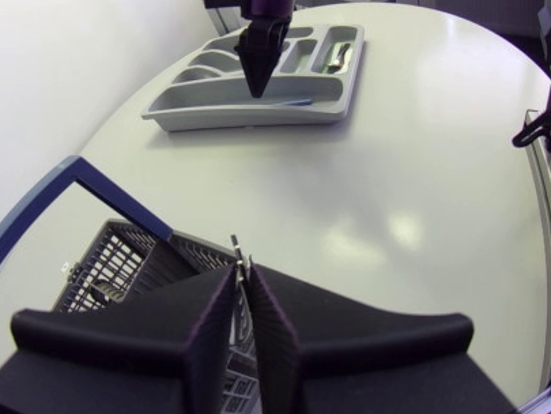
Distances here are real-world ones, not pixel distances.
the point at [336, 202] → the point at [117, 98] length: 729 mm
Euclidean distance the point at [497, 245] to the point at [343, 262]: 153 mm
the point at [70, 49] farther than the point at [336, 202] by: 258 mm
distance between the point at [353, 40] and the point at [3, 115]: 760 mm
